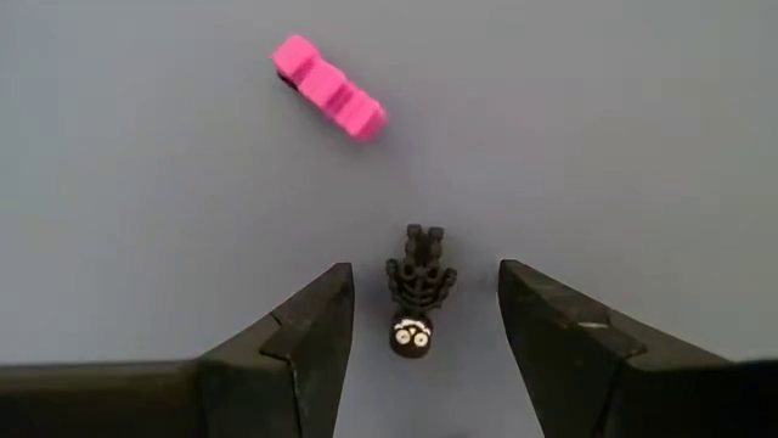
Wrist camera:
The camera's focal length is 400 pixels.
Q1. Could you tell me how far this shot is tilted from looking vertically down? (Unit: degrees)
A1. 3

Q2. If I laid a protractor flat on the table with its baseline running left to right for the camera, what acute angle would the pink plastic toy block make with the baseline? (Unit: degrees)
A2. 43

